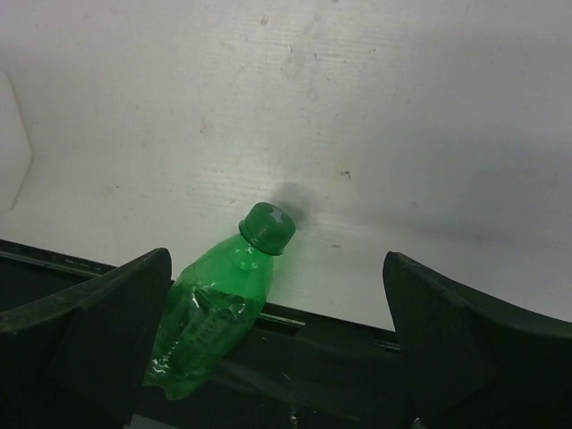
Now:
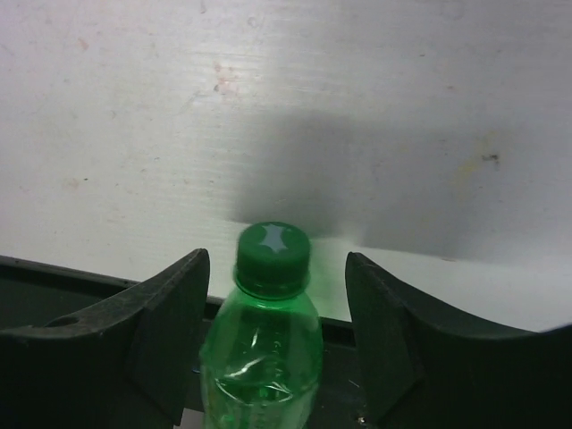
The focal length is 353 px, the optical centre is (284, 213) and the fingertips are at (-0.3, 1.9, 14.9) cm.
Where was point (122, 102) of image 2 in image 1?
[150, 137]
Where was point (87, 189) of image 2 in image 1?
[116, 193]
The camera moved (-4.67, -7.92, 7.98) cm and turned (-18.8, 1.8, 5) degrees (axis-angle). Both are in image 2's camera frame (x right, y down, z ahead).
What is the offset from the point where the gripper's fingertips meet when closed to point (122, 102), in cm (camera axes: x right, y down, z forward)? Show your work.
In image 1: (150, 137)
Lens distortion: small
Corrected for the turn = (150, 137) rotated by (18.8, -1.8, -5) degrees = (105, 15)
Disparity in y = 15 - 102 = -87 px
Pixels from centre = 15 - 213 = -198 px
Depth = (focal length * move down - pixels from centre * move ahead) / disparity = (353 * (-7.92) - (-198) * 7.98) / (-87) = (-2795.76 - (-1580.04)) / (-87) = -1215.72 / (-87) = 14.0 cm
Right of the camera = (x - centre x) * depth / focal length = (122 - 284) * 14.0 / 353 = -6.4 cm
Down from the camera = (y - centre y) * depth / focal length = (102 - 213) * 14.0 / 353 = -4.4 cm
From the fingertips = (right, down, depth) - fingertips = (-6.4, -4.4, 14.0) - (-0.3, 1.9, 14.9) = (-6.1, -6.3, -0.9) cm
Would the fingertips close on that exact spot? no
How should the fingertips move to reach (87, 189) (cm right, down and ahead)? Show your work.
In image 1: (116, 193)
Lens distortion: small
Corrected for the turn = (116, 193) rotated by (18.8, -1.8, -5) degrees = (83, 86)
Disparity in y = 86 - 189 = -103 px
Pixels from centre = 86 - 213 = -127 px
Depth = (focal length * move down - pixels from centre * move ahead) / disparity = (353 * (-7.92) - (-127) * 7.98) / (-103) = (-2795.76 - (-1013.46)) / (-103) = -1782.3 / (-103) = 17.3 cm
Right of the camera = (x - centre x) * depth / focal length = (87 - 284) * 17.3 / 353 = -9.7 cm
Down from the camera = (y - centre y) * depth / focal length = (189 - 213) * 17.3 / 353 = -1.2 cm
From the fingertips = (right, down, depth) - fingertips = (-9.7, -1.2, 17.3) - (-0.3, 1.9, 14.9) = (-9.4, -3.1, 2.4) cm
Would the fingertips close on that exact spot? no
